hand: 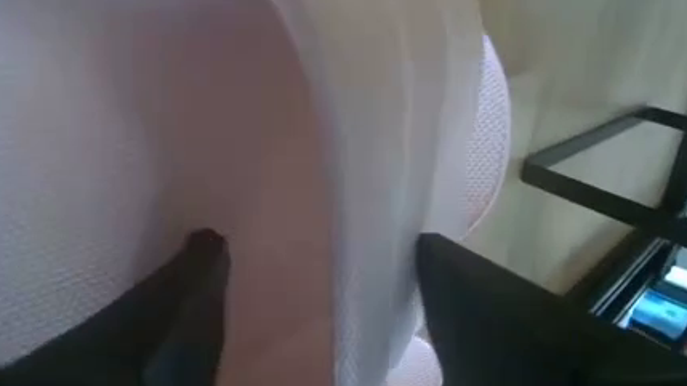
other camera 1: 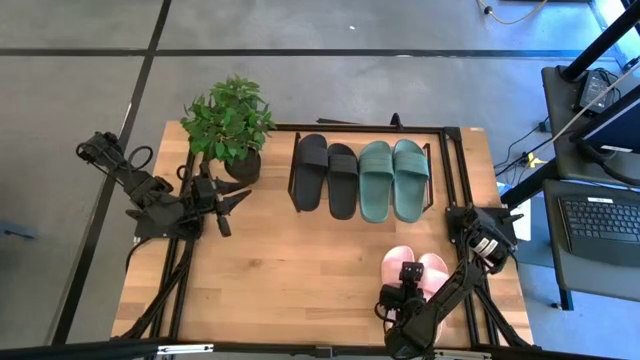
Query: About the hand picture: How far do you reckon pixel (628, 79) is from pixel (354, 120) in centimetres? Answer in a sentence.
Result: From pixel (628, 79) to pixel (354, 120) it is 33.3 cm.
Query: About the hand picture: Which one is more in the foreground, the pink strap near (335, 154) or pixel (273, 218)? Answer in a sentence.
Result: Of the pink strap near (335, 154) and pixel (273, 218), the lower depth value goes to the pink strap near (335, 154).
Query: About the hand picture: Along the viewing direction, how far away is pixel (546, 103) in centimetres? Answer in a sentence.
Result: Pixel (546, 103) lies at roughly 27.7 cm from the camera.
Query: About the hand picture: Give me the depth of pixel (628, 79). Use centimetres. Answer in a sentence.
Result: From the lens, pixel (628, 79) is about 35.9 cm away.
